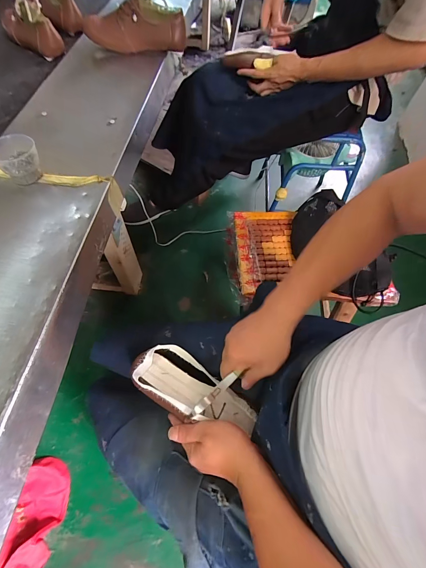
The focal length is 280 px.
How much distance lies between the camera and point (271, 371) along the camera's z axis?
37.4cm

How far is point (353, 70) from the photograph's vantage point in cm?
64.6

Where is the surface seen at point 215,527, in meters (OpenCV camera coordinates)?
(0.002, 0.303, 0.355)

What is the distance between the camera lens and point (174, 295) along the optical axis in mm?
1079

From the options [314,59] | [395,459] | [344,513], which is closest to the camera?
[395,459]

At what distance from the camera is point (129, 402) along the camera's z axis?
19.14 inches

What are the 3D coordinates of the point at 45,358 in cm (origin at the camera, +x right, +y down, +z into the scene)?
(-19.2, 8.4, 31.7)

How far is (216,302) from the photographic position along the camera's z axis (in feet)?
3.586

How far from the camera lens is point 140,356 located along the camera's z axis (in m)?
0.436

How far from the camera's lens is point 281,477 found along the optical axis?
12.97 inches

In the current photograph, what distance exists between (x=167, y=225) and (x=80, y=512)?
3.262ft

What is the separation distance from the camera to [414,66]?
23.72 inches

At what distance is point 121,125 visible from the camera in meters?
0.513

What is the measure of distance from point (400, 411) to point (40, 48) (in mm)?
1000

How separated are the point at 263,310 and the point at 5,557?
0.930 m

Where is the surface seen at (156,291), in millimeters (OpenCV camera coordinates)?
(-219, 25, 1070)

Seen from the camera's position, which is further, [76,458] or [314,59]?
[76,458]

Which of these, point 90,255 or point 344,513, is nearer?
point 344,513

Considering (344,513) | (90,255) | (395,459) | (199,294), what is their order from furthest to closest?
(199,294)
(90,255)
(344,513)
(395,459)

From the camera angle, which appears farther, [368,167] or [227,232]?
[368,167]

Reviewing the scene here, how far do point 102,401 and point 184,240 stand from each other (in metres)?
0.776

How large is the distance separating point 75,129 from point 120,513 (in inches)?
36.88

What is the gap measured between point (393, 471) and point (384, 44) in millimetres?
765
